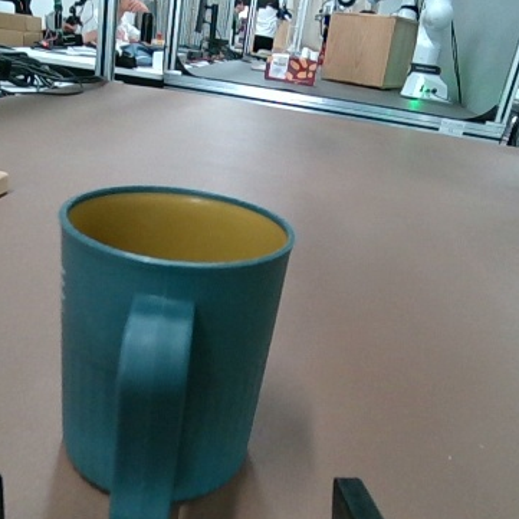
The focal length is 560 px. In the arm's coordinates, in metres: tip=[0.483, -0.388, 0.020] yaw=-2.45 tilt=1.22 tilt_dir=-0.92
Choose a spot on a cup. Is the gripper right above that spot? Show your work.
Cup: pixel (174, 271)
Where the gripper would land: (170, 487)
Offset right in the picture ≈ -0.006 m
Offset up in the picture ≈ 0.021 m
Picture right, in the arm's axes = (cos(yaw), sin(yaw)) = (cos(-2.45), sin(-2.45)) = (-0.770, -0.638)
Picture up, in the arm's axes = (-sin(yaw), cos(yaw)) = (0.638, -0.770)
Move = offset right × picture right + offset up × picture up = -0.006 × (-0.770, -0.638) + 0.021 × (0.638, -0.770) = (0.018, -0.012) m
Target = tip + move = (0.483, -0.388) + (0.018, -0.012) = (0.501, -0.400) m
Length of the move = √(0.018² + (-0.012)²) = 0.022 m
Lined up (within 0.02 m)? 0.022 ≥ 0.02, so no
